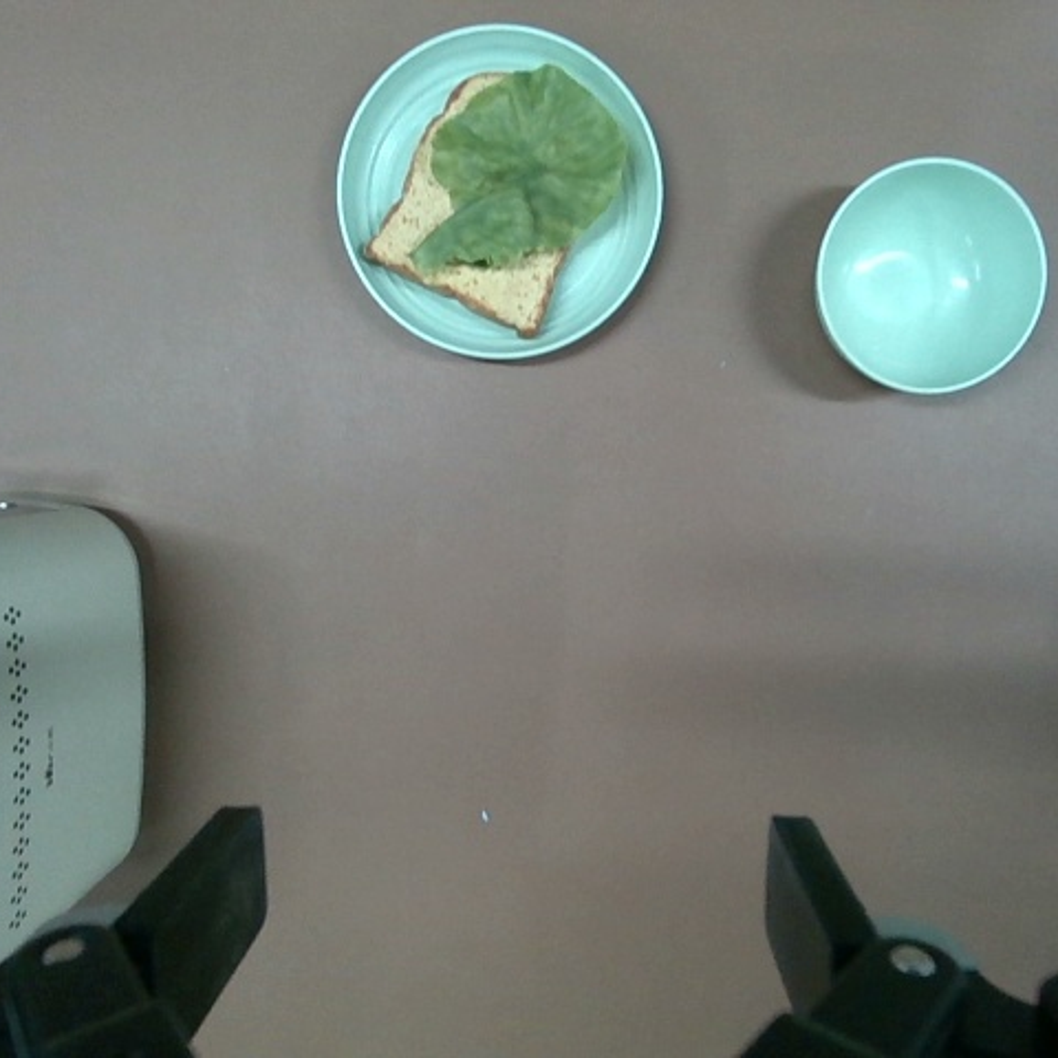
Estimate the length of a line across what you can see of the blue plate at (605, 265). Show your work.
Actual span ≈ 20.1 cm
Opposite edges: (338, 191), (662, 191)
Span in pixels = 662 - 338 = 324 px
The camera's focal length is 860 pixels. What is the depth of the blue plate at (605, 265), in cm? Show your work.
Depth = focal length · actual span / span in pixels = 860 · 20.1 / 324 = 53.4 cm
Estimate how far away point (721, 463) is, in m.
0.557
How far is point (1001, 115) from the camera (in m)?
0.540
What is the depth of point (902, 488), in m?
0.559
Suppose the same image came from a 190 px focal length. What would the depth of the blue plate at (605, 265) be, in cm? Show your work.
Depth = focal length · actual span / span in pixels = 190 · 20.1 / 324 = 11.8 cm
